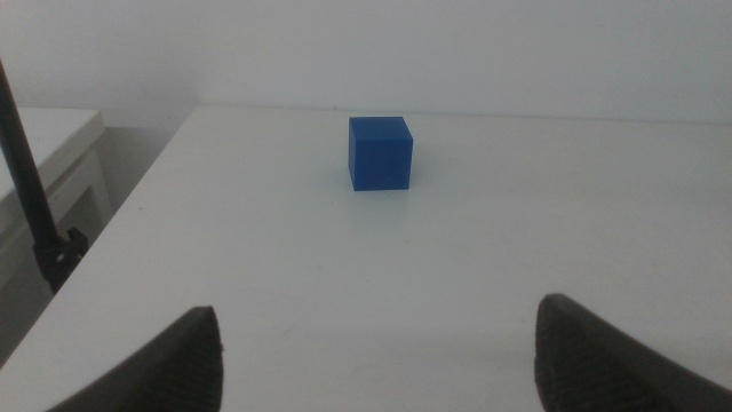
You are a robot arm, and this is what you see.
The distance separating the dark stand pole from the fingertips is 44.5 centimetres.
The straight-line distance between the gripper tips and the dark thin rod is 42.0 centimetres.
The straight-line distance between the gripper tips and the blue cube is 34.0 centimetres.
